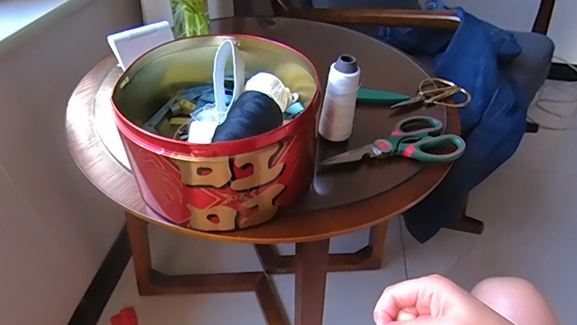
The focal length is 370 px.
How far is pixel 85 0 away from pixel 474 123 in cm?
82.6

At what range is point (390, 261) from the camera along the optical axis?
3.518ft

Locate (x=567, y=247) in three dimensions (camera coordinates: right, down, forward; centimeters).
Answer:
(90.3, 27.6, 119.2)

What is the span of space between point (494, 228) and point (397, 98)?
0.880 m

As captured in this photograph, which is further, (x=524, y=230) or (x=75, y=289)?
(x=524, y=230)

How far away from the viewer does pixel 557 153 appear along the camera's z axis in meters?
1.427

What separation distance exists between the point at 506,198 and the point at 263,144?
1207mm

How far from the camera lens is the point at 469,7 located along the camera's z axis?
1366 mm

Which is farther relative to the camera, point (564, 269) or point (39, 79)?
point (564, 269)

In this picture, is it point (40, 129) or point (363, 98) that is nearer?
point (363, 98)

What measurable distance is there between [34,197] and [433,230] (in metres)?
0.936

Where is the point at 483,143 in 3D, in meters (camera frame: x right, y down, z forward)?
(0.426, -0.042, 0.804)

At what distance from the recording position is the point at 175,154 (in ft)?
0.993

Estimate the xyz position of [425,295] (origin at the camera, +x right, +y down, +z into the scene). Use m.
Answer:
(0.110, 0.107, 0.295)

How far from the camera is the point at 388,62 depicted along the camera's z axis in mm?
700

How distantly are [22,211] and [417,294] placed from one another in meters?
0.661

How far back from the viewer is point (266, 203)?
364 mm

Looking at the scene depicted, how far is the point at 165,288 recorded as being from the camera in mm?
921

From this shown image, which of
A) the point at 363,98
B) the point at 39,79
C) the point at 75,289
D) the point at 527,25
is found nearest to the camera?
the point at 363,98

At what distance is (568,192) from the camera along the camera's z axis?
1304 millimetres

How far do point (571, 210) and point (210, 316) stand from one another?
4.044 ft

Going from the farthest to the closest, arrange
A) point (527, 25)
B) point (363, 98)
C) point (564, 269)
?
point (527, 25), point (564, 269), point (363, 98)

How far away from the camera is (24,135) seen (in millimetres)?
643
